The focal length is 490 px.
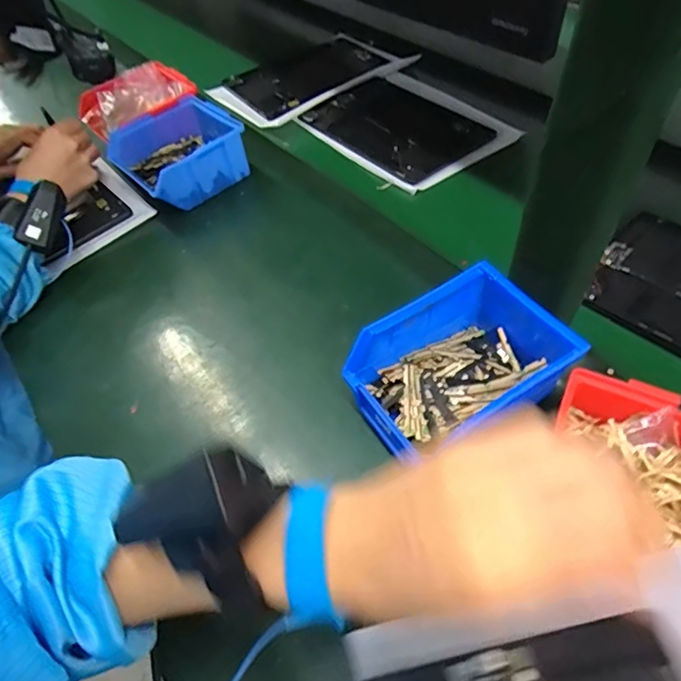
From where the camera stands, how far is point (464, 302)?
39.8cm

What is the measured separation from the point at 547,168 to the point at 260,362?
0.272 meters

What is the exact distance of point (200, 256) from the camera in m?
0.530

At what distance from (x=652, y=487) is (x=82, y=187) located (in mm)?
633

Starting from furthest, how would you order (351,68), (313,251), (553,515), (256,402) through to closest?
(351,68)
(313,251)
(256,402)
(553,515)

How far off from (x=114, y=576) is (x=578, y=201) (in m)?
0.327

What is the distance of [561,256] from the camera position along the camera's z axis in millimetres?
335

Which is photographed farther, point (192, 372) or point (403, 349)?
point (192, 372)

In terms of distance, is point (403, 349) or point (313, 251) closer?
point (403, 349)

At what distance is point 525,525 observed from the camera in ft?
0.545

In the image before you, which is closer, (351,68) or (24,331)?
(24,331)

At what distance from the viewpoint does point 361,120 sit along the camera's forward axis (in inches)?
26.98

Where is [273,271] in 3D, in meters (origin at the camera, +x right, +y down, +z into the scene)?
(-0.067, -0.068, 0.492)

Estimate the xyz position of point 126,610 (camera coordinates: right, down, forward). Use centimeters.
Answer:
(-10.7, 13.5, 24.7)

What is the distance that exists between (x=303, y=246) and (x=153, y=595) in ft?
1.147

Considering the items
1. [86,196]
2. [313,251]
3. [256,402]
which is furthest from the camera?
[86,196]

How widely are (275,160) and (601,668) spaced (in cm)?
55.5

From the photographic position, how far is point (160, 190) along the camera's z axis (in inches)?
21.35

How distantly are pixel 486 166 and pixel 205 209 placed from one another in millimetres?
343

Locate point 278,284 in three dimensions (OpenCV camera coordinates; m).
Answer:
(-0.061, -0.055, 0.486)

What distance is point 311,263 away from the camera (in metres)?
0.497

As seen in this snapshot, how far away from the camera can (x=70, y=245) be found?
0.548m

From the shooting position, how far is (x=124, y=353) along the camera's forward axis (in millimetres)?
475
